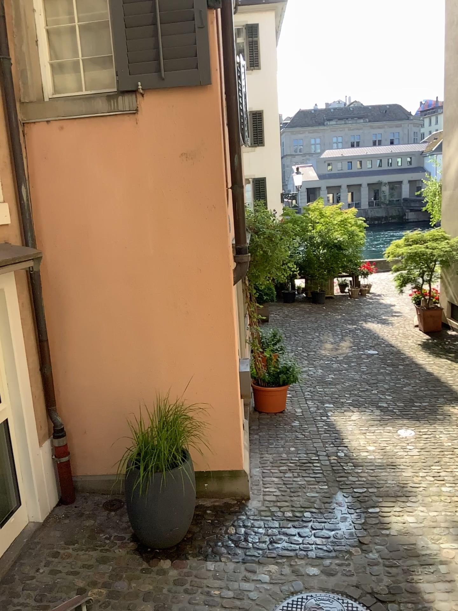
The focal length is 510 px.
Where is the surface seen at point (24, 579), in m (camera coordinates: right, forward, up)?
(-1.45, 3.57, -1.95)

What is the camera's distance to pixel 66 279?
437 centimetres

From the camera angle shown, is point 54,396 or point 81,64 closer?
point 81,64

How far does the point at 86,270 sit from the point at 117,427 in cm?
144

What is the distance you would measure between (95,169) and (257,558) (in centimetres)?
331

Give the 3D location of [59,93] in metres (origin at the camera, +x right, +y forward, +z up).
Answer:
(-1.45, 4.32, 1.80)

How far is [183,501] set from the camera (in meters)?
3.84

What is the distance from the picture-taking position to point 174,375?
445 cm

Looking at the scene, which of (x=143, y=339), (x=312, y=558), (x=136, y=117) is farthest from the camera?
(x=143, y=339)

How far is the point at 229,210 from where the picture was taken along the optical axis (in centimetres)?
415

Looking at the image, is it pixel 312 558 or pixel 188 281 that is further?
pixel 188 281

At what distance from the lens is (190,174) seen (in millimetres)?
4082

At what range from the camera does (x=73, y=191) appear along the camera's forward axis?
4.23 m

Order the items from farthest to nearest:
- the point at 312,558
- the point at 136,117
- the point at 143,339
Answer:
the point at 143,339, the point at 136,117, the point at 312,558

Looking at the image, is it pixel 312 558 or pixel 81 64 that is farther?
pixel 81 64

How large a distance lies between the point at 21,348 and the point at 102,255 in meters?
1.00

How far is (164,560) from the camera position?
12.3 ft

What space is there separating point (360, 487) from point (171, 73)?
389cm

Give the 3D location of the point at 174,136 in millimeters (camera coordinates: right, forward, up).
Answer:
(-446, 4043, 1339)

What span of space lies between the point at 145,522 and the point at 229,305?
5.91ft

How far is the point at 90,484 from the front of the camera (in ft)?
15.2

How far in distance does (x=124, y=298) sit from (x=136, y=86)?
1.71 metres

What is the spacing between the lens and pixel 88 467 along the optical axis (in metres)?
4.66
